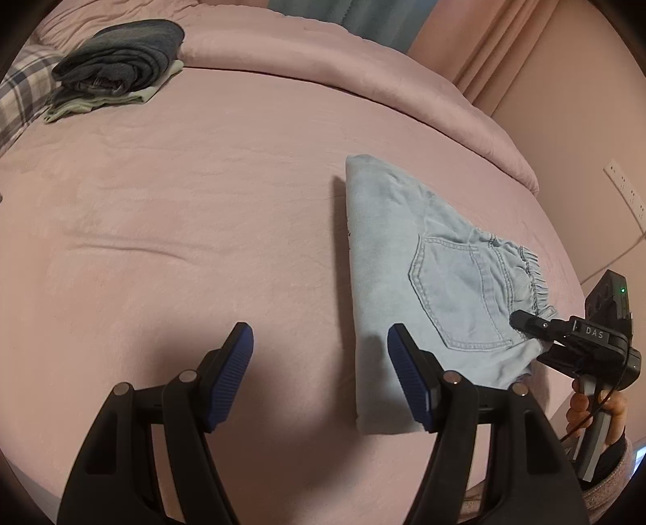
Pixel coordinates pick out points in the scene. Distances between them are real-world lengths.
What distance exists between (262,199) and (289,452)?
17.6 cm

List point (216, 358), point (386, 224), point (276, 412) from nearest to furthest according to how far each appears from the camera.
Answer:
point (216, 358)
point (276, 412)
point (386, 224)

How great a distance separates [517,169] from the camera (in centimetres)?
60.7

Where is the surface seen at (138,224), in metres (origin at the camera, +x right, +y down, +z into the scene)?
(-0.130, -0.027, 0.142)

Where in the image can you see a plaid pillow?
(19, 92)

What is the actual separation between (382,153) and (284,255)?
224 millimetres

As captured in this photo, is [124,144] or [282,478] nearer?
[282,478]

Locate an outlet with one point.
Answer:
(624,187)

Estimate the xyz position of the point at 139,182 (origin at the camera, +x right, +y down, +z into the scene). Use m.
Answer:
(-0.151, -0.066, 0.161)

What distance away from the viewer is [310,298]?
0.159 meters

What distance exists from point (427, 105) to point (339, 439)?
611mm

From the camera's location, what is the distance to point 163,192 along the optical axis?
164 millimetres

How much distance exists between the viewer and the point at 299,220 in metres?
0.193

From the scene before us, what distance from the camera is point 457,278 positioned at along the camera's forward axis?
0.187 m

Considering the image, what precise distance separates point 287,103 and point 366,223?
268 mm

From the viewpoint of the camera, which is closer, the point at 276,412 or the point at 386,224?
the point at 276,412

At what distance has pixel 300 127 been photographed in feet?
0.931

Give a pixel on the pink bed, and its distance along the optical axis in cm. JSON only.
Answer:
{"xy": [181, 201], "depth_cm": 16.5}

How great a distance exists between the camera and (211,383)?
0.068m

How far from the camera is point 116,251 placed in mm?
126
